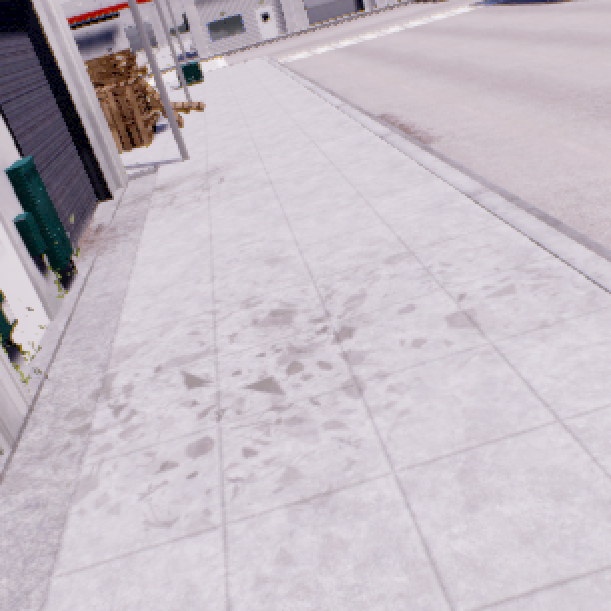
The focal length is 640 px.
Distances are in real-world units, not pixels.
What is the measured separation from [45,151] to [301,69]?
21.7 m

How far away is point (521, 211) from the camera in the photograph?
8092 millimetres

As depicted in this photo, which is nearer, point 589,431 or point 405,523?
point 405,523

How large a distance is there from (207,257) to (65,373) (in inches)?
113

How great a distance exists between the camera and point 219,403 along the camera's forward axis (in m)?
5.90

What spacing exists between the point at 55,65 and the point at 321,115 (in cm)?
686

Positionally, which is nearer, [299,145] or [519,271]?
[519,271]

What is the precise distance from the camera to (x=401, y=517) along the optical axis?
4.08 meters

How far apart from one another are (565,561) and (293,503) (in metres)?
1.83

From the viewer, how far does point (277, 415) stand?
18.0 feet

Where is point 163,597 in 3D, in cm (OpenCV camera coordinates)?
(-90, 186, 400)

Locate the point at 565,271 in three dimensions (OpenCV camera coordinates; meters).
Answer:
(2.65, -0.33, 6.46)

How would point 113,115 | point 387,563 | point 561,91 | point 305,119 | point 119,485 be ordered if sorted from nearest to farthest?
point 387,563 → point 119,485 → point 561,91 → point 305,119 → point 113,115

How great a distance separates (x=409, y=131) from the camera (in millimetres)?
14715

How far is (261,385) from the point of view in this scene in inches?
236

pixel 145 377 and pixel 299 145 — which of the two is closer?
pixel 145 377

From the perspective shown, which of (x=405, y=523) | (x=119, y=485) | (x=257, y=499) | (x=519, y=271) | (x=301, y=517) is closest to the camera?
(x=405, y=523)

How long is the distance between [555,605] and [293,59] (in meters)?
37.5

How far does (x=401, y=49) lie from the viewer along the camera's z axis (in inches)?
1133

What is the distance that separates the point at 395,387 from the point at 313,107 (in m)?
15.3

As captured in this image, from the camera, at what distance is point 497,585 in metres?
3.45

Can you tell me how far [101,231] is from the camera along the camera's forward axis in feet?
42.5

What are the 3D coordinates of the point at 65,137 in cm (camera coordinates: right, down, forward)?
(-512, -356, 1409)
